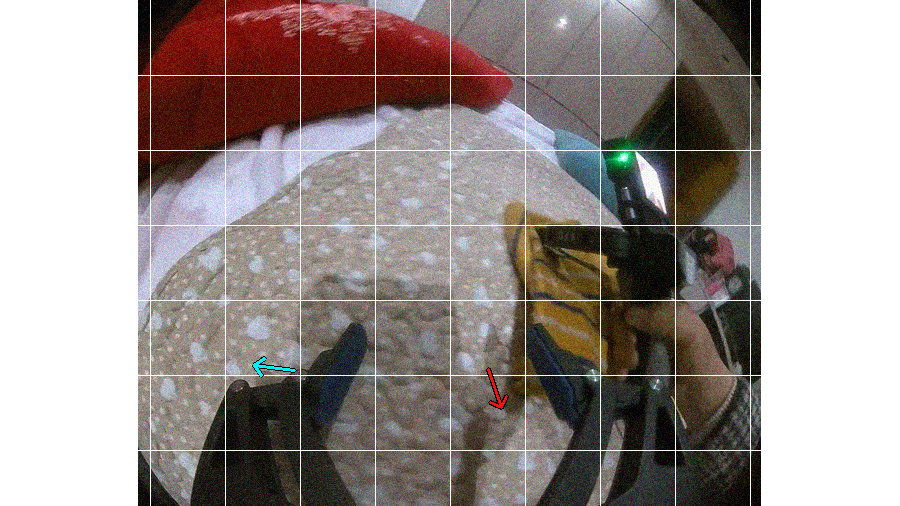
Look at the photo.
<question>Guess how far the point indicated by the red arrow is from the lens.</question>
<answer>About 12.9 centimeters</answer>
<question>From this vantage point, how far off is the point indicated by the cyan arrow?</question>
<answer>About 8.1 centimeters</answer>
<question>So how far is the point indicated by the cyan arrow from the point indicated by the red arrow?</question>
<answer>About 14.2 centimeters</answer>
